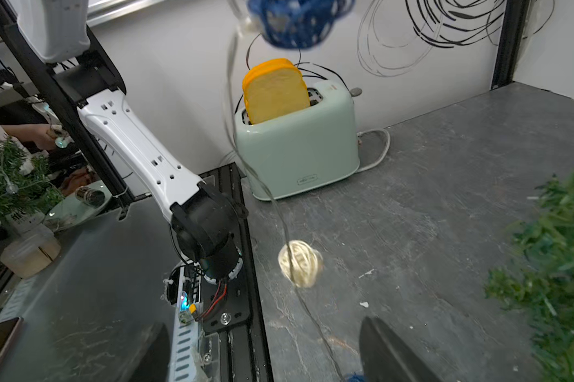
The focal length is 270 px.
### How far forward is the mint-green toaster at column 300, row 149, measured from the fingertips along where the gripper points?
About 40.1 centimeters.

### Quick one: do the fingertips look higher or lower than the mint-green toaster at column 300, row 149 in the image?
Lower.

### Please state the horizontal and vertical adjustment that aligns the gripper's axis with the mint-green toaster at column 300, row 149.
Right by 6.2 centimeters and down by 9.2 centimeters.

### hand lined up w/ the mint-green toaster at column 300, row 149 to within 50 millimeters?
No.

